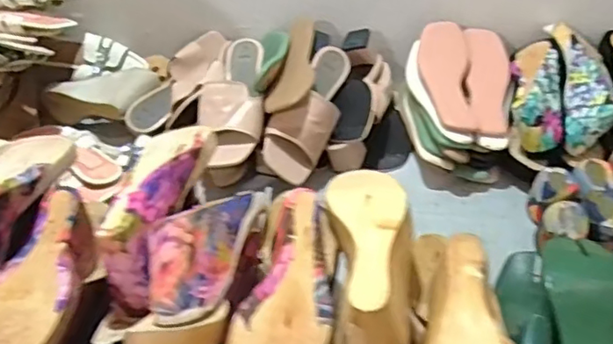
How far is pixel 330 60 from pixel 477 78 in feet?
0.795

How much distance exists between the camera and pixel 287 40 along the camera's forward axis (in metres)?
0.986

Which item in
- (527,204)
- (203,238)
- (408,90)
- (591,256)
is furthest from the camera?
(408,90)

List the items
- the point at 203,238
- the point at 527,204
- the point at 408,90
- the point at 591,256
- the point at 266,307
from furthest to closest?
the point at 408,90, the point at 527,204, the point at 591,256, the point at 203,238, the point at 266,307

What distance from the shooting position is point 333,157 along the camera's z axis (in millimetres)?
908

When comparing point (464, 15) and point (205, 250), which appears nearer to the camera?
point (205, 250)

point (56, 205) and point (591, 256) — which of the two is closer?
point (56, 205)

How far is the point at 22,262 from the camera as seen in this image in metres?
0.523

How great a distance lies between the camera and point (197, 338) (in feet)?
1.567

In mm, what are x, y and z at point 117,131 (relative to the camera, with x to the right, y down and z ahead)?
(-339, -73, 1058)

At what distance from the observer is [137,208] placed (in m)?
0.563

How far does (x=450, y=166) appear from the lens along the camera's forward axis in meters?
0.885

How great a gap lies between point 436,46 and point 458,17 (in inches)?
4.89

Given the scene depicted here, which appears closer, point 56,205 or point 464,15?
point 56,205

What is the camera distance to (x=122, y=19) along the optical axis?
1077mm

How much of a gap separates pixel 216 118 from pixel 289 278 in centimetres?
42.2

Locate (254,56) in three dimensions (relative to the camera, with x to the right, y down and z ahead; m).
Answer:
(-0.086, -0.191, 0.972)

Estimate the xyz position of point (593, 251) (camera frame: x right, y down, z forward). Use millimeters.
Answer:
(330, 91, 678)

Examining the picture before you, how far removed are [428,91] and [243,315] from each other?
0.558 metres

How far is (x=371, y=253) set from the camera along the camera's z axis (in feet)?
1.706

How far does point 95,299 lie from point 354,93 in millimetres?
509

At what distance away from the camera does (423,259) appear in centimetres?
63.1

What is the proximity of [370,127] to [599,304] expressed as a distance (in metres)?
0.406
